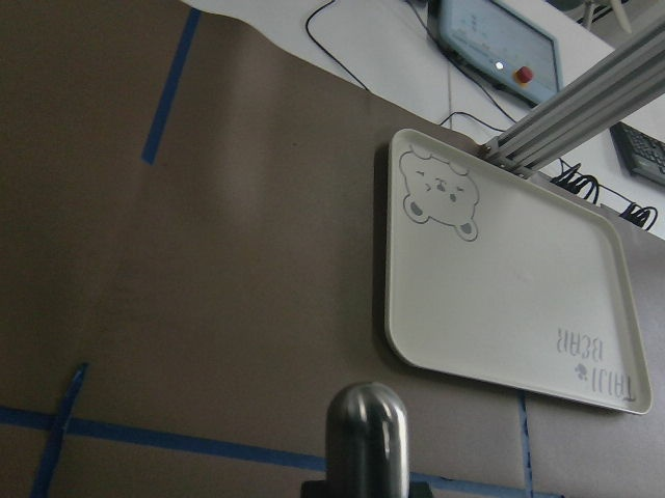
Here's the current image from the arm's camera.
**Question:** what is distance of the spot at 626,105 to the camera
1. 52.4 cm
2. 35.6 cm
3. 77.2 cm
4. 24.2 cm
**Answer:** 1.

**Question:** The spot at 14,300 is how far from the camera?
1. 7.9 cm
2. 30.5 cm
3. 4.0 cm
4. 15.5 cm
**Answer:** 2.

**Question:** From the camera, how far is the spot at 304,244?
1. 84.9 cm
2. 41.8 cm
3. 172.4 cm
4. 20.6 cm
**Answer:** 2.

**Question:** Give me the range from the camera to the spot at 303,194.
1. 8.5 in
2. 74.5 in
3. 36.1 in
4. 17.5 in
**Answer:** 4.

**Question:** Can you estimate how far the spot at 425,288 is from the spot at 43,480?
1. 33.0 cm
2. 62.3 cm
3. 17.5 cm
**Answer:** 1.

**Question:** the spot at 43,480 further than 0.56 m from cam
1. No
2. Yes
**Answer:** 1.

